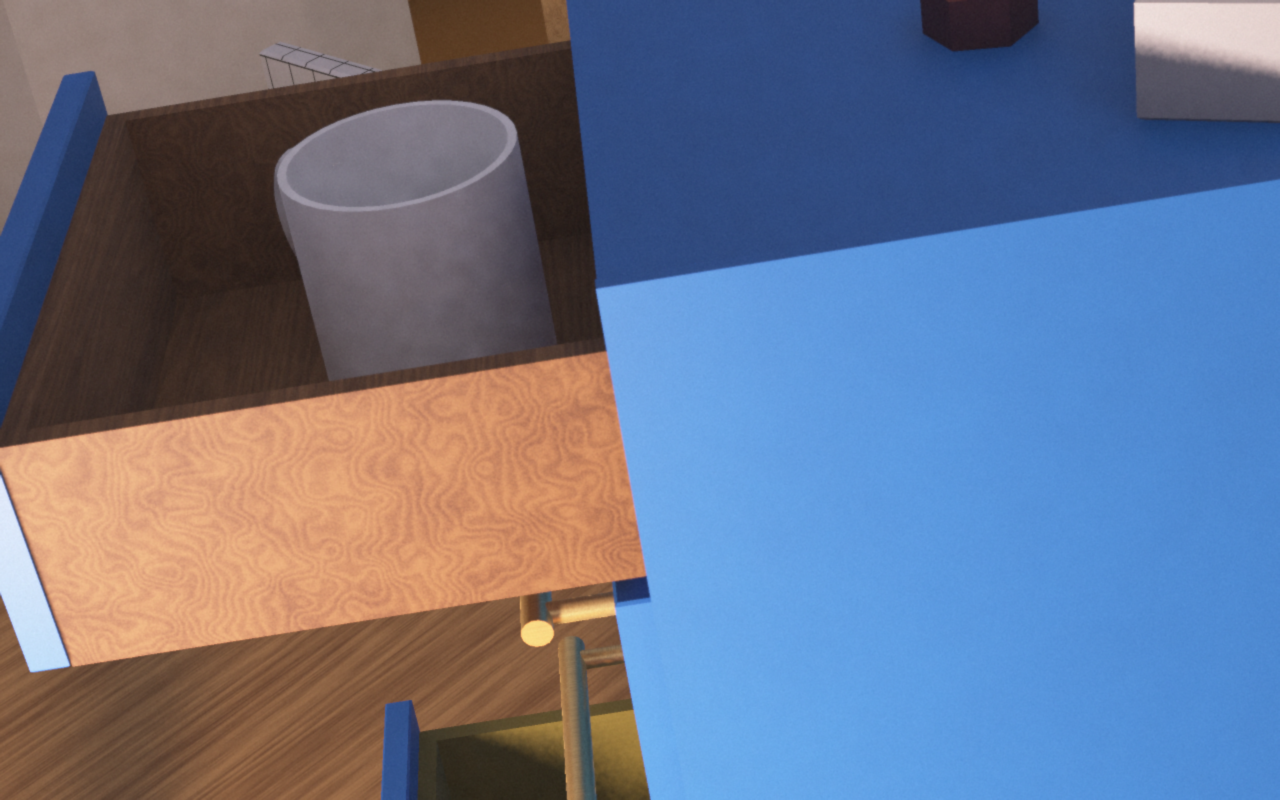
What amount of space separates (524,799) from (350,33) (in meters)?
2.760

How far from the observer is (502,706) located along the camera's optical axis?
1277 mm

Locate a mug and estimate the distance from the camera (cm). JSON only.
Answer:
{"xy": [417, 251], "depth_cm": 69.1}

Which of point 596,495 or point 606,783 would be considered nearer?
point 596,495

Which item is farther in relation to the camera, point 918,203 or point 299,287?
point 299,287

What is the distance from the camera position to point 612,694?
4.173ft

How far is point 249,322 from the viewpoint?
0.816 meters

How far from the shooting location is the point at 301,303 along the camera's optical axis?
823 millimetres

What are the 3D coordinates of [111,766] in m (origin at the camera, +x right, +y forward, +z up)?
(-0.313, 1.282, -0.217)

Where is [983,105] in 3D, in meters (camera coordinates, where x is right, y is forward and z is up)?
(0.103, 0.650, 0.088)

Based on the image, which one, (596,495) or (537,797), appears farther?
(537,797)

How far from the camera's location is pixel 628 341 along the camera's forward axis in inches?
23.49

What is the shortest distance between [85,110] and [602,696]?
0.595 meters

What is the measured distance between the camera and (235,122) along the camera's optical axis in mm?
803

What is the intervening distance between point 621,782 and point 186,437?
42.3cm

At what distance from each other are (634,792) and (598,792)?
0.054ft

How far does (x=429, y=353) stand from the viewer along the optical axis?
0.711m

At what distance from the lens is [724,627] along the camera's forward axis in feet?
2.136
